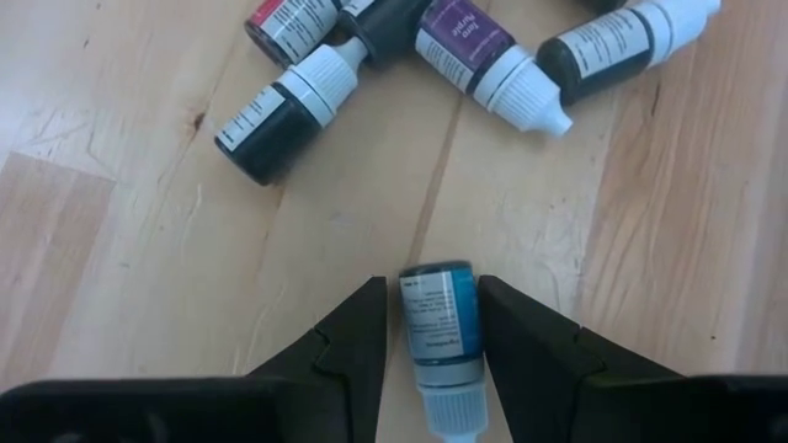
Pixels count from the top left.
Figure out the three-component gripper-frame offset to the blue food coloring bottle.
right: 0.0 cm, down: 0.1 cm, back: 1.3 cm
